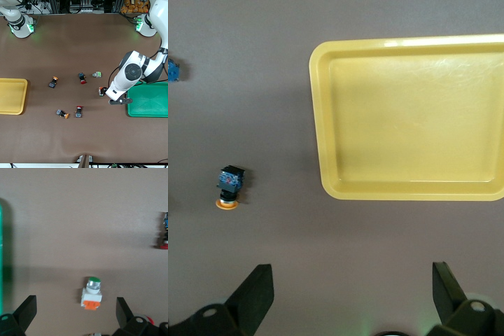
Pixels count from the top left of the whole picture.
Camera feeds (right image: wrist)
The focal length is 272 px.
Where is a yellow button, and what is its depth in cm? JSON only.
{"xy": [229, 185], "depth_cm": 50.4}
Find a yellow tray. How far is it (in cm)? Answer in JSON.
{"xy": [324, 126], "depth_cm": 44.8}
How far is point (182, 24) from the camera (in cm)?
43.4
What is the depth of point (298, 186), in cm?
52.3
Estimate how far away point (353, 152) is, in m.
0.488
